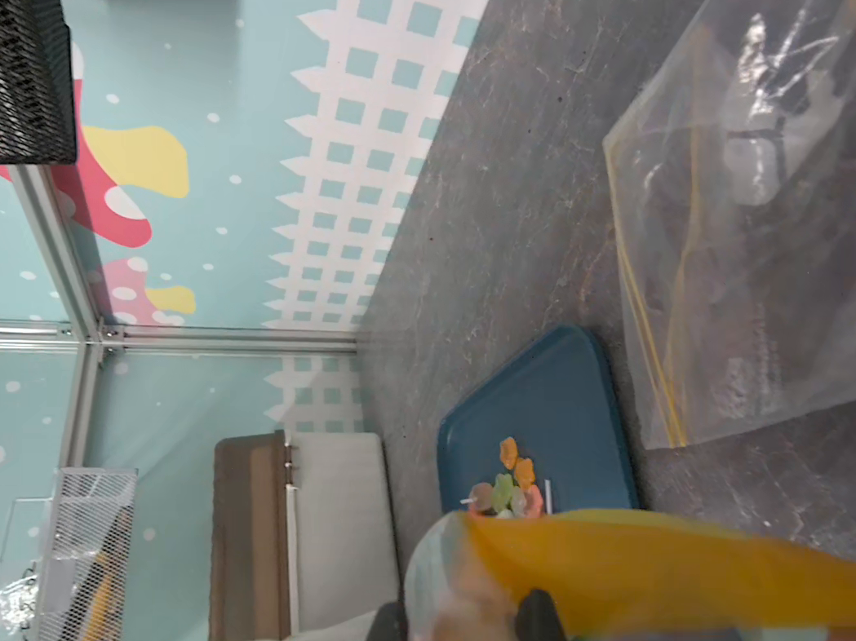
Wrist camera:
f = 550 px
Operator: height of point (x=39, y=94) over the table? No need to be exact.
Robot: Measured up from the table, point (x=39, y=94) is at 33 centimeters.
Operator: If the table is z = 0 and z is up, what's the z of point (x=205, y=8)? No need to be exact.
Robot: Point (x=205, y=8) is 24 centimeters above the table.
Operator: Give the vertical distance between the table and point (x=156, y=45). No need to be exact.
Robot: Point (x=156, y=45) is 28 centimeters above the table.
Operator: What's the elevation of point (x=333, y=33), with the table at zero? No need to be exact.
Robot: Measured up from the table, point (x=333, y=33) is at 12 centimeters.
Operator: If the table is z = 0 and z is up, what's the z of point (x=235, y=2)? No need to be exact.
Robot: Measured up from the table, point (x=235, y=2) is at 21 centimeters.
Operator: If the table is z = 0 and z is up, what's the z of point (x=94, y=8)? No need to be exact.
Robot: Relative to the table, the height of point (x=94, y=8) is 33 centimeters.
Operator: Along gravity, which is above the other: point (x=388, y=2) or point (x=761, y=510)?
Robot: The one that's higher is point (x=388, y=2).
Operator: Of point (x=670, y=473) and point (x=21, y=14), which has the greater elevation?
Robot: The one that's higher is point (x=21, y=14).
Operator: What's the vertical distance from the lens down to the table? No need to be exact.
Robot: The lens's height over the table is 21 centimeters.
